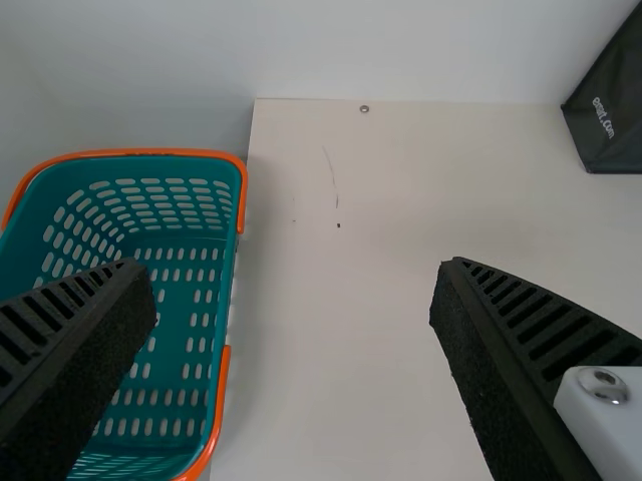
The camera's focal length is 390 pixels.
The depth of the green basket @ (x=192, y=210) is 23.5 in.
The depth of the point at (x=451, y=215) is 20.2 in.
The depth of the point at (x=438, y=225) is 20.0 in.
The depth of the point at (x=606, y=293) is 18.3 in.
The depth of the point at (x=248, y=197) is 20.6 in.
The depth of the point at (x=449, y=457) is 15.1 in.
